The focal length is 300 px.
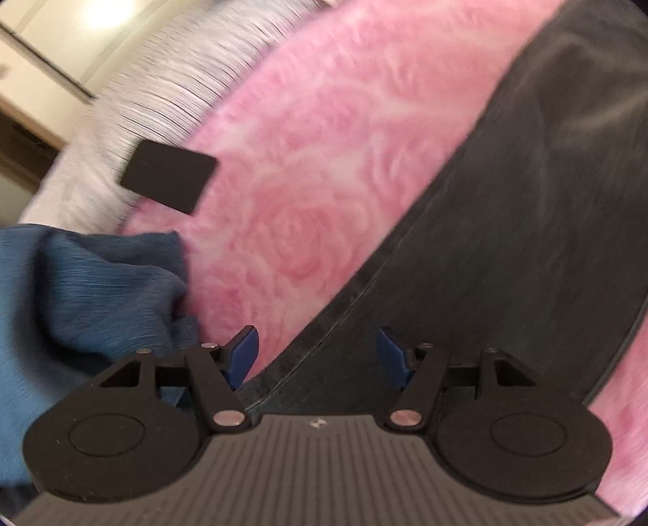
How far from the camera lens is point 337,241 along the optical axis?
0.210m

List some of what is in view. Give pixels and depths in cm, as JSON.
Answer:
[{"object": "blue garment", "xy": [89, 291], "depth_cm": 16.1}, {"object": "pink bed", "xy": [324, 142], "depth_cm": 25.6}, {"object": "phone", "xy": [168, 176], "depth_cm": 33.2}, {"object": "jeans", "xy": [506, 251], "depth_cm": 14.5}]

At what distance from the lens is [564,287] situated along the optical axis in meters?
0.118

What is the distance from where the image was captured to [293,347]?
0.189 meters

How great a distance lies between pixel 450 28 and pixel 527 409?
375mm

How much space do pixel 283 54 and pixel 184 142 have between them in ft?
0.641

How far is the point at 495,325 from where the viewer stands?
0.135 meters

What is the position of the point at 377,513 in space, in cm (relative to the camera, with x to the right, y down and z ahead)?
(0.9, 4.0, 3.4)

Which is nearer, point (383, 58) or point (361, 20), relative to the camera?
point (383, 58)

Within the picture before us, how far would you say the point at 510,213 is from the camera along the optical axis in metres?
0.150

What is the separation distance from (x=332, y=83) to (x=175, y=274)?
9.84 inches

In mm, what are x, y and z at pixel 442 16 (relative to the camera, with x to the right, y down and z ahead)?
(157, -307, 260)

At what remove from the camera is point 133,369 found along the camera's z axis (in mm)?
79

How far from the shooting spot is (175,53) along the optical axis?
36.2 centimetres

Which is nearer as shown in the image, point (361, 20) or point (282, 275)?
point (282, 275)

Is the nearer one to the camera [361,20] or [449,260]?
[449,260]

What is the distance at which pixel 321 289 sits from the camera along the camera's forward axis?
20.1 cm

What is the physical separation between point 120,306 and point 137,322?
19mm
